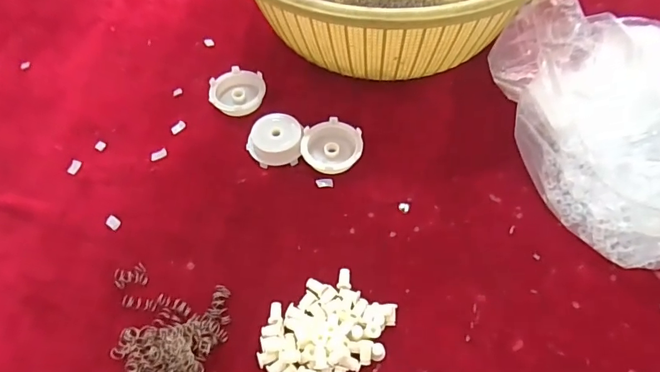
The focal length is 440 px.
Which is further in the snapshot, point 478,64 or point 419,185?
point 478,64

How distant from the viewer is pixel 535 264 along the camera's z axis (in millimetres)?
365

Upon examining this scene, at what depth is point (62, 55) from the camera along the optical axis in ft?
1.750

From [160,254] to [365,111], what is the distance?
24.2 centimetres

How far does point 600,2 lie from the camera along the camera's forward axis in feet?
1.840

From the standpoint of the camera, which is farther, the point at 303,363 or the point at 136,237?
the point at 136,237

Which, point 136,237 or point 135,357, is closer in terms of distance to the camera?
point 135,357

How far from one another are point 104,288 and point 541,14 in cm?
44.9

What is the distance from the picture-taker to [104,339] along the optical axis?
343 mm

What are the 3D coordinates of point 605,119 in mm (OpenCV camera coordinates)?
(231, -56, 372)

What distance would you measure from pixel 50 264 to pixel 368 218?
0.278m

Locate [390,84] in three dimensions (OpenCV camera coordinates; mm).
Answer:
(65, -109, 477)

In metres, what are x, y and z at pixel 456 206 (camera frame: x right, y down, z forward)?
(0.114, 0.018, 0.400)

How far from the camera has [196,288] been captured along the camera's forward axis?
0.363 metres

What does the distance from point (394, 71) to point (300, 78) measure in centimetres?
10.6

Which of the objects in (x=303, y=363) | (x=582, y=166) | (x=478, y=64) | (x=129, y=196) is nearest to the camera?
(x=303, y=363)

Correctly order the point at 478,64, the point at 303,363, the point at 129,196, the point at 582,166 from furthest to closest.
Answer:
the point at 478,64, the point at 129,196, the point at 582,166, the point at 303,363

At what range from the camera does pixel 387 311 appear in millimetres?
340

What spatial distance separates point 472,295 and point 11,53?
1.928 feet

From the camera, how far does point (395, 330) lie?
0.341 meters

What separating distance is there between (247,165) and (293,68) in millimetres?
133

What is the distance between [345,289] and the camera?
0.355 m

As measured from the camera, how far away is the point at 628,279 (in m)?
0.354
